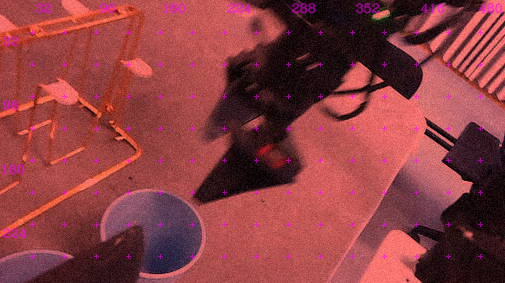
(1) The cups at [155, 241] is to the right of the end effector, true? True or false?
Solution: False
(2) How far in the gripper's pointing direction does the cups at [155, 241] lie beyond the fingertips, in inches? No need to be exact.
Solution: 10 inches
